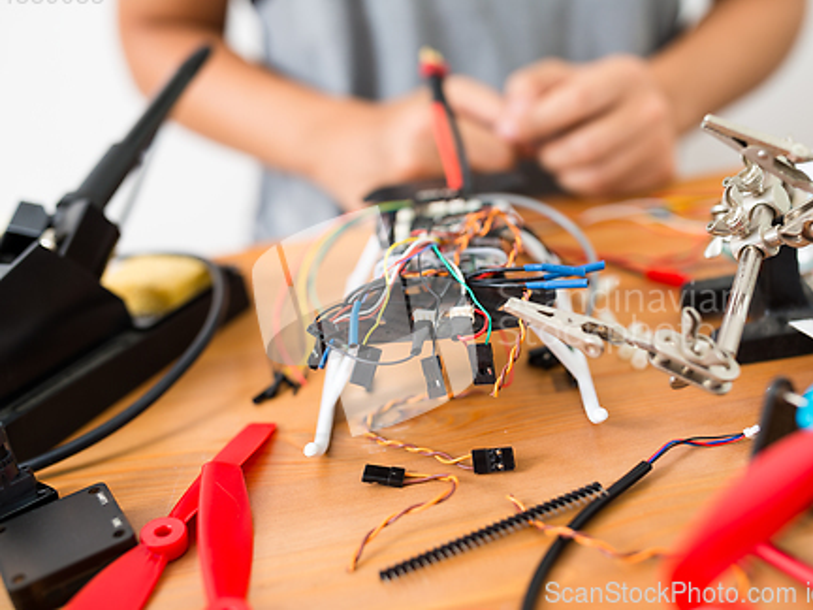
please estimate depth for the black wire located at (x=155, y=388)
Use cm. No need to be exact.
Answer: Roughly 25 centimetres.
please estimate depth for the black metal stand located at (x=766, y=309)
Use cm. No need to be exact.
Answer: Roughly 24 centimetres.
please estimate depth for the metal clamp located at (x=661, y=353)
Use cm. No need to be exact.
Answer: Roughly 17 centimetres.
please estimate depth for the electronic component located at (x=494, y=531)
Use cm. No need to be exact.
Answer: Roughly 18 centimetres.
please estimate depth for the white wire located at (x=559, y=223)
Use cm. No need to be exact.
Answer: Roughly 31 centimetres.
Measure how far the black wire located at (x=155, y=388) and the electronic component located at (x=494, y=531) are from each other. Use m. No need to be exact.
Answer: They're about 0.14 metres apart.
